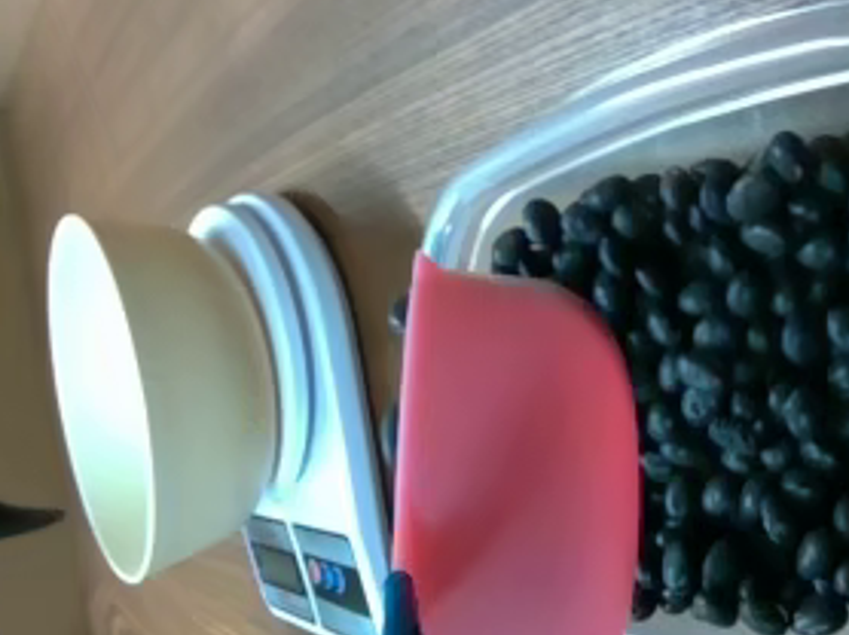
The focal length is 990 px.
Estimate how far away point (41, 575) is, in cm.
112.9
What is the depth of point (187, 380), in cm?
38.7
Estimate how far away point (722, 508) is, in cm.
19.3
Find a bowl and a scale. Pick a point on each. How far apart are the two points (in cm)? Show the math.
Bowl: at (163, 364), depth ~ 38.0 cm
Scale: at (319, 526), depth ~ 45.4 cm
Gap in the image plane ~ 9.2 cm
Depth gap = 45.4 - 38.0 = 7.4 cm
Total distance = sqrt(gap in the image plane**2 + depth gap**2) = sqrt(9.2**2 + 7.4**2) = 11.8 cm
